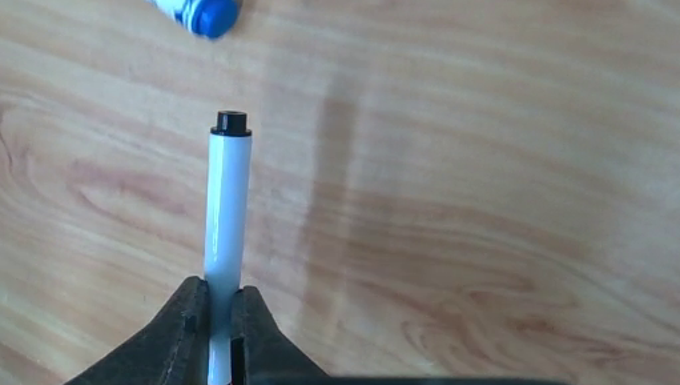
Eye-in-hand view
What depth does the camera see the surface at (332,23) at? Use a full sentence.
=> Looking through the camera, the surface at (332,23) is about 0.161 m away.
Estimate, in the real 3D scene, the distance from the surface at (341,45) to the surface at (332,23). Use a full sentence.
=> A straight line from the surface at (341,45) to the surface at (332,23) would be 0.007 m long.
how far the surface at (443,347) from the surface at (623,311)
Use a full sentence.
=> Going straight from the surface at (443,347) to the surface at (623,311) covers 0.045 m.
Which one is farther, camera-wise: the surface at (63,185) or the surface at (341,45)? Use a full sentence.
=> Given the surface at (63,185) and the surface at (341,45), the farther one from the lens is the surface at (63,185).
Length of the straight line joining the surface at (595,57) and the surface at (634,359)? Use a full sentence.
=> In the real scene, the surface at (595,57) and the surface at (634,359) are separated by 0.075 m, point to point.
